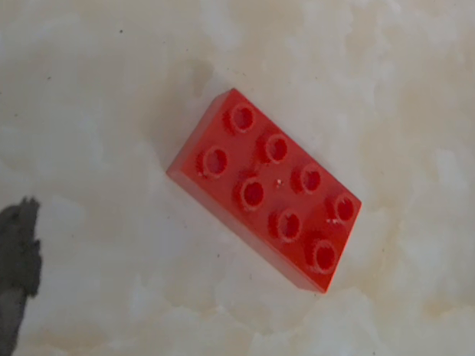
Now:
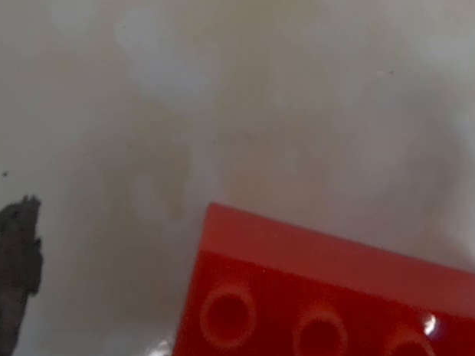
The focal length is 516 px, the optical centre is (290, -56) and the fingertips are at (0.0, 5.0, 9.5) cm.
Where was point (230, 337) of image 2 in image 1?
[241, 127]
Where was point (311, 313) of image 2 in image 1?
[277, 135]
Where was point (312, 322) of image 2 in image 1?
[277, 139]
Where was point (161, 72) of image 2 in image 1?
[215, 24]
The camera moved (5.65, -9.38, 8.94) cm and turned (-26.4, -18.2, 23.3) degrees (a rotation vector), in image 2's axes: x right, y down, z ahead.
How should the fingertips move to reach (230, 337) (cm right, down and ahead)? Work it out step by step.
Match in image 1: (241, 127)
Lens distortion: small
Without the rotation = (241, 127) rotated by (26.4, 18.2, -23.3) degrees = (431, -141)
Parallax in y = -141 − 337 = -478 px
Pixels from centre = -141 − (-56) = -85 px
Depth = (focal length × move down − pixels from centre × move ahead) ÷ parallax = (516 × (-9.38) − (-85) × 8.94) ÷ (-478) = (-4840.08 − (-759.9)) ÷ (-478) = -4080.18 ÷ (-478) = 8.5 cm
Right of the camera ≈ -1.0 cm
Down from the camera ≈ 6.1 cm
Offset = (right, down, depth) − fingertips = (-1.0, 6.1, 8.5) − (0.0, 5.0, 9.5) = (-1.0, 1.1, -1.0) cm
Between the fingers? yes
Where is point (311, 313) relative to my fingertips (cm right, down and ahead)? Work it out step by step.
Match in image 1: (277, 135)
Lens distortion: small
Without the rotation = (277, 135) rotated by (26.4, 18.2, -23.3) degrees = (470, -148)
Parallax in y = -148 − 313 = -461 px
Pixels from centre = -148 − (-56) = -92 px
Depth = (focal length × move down − pixels from centre × move ahead) ÷ parallax = (516 × (-9.38) − (-92) × 8.94) ÷ (-461) = (-4840.08 − (-822.48)) ÷ (-461) = -4017.6 ÷ (-461) = 8.7 cm
Right of the camera ≈ 0.4 cm
Down from the camera ≈ 5.9 cm
Offset = (right, down, depth) − fingertips = (0.4, 5.9, 8.7) − (0.0, 5.0, 9.5) = (0.4, 0.9, -0.8) cm
Between the fingers? yes
